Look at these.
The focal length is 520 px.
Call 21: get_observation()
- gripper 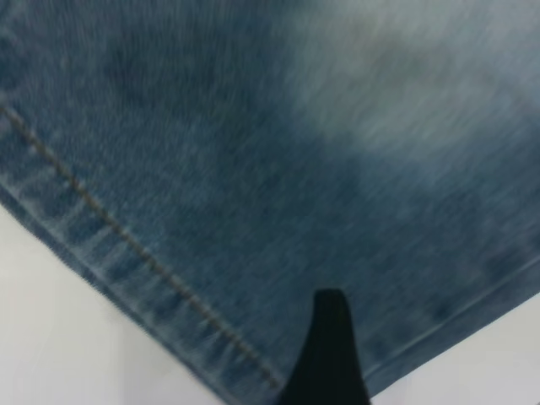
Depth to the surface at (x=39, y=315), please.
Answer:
approximately 16.5 centimetres
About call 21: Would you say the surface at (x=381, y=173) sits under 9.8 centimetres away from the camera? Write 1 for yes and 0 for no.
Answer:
0
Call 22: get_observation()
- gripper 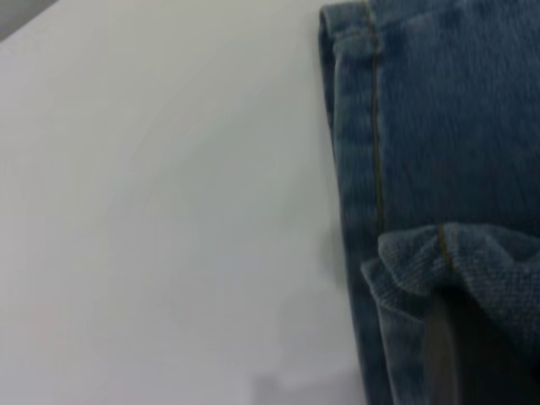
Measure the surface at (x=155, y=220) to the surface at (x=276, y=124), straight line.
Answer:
approximately 6.6 centimetres
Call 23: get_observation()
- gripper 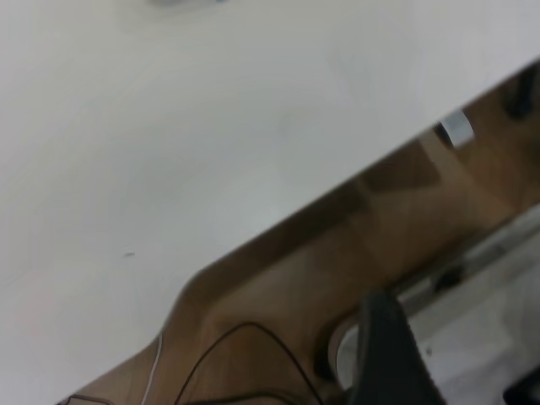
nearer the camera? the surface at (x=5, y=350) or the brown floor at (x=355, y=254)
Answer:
the surface at (x=5, y=350)
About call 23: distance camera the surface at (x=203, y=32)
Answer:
approximately 39.3 centimetres
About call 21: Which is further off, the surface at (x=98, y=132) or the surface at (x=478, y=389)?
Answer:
the surface at (x=478, y=389)
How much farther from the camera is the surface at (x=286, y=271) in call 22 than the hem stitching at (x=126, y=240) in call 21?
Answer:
4.0 centimetres
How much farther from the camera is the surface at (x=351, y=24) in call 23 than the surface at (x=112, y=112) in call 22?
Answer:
15.7 centimetres
